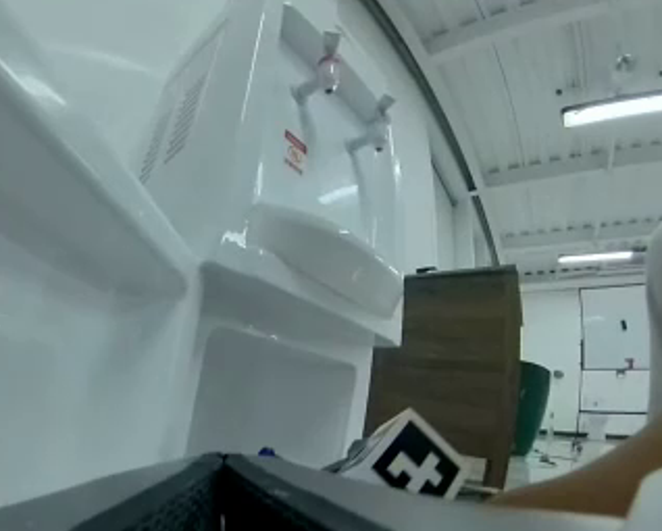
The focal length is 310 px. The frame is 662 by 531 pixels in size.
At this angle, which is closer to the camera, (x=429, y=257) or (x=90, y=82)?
(x=90, y=82)

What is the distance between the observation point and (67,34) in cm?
37.2

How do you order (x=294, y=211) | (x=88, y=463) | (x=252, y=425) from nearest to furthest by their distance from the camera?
(x=88, y=463) → (x=294, y=211) → (x=252, y=425)

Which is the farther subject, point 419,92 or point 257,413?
point 419,92

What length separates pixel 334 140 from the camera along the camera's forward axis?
0.416m

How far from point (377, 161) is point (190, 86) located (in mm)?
290

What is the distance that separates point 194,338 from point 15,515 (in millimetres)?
153

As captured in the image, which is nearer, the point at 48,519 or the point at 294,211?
the point at 48,519

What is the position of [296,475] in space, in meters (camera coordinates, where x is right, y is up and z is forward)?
(-0.007, -0.065, 0.086)

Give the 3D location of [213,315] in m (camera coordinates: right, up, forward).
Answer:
(-0.086, -0.037, 0.220)

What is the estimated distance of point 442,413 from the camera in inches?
39.54

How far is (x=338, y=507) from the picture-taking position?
0.069 meters

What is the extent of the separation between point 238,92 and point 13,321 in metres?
0.240

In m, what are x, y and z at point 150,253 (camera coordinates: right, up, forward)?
(-0.078, 0.007, 0.124)

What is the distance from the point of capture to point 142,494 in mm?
58

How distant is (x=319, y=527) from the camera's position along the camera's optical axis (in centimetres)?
6.1

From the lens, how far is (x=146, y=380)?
143 millimetres

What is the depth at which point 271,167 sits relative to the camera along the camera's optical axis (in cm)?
29.7

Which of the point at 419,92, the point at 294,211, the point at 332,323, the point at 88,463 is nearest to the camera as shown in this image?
the point at 88,463

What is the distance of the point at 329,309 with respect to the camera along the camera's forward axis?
0.278 meters

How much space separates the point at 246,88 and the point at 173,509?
0.941ft

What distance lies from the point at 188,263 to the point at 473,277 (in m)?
1.093

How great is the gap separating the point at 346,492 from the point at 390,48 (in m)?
3.434
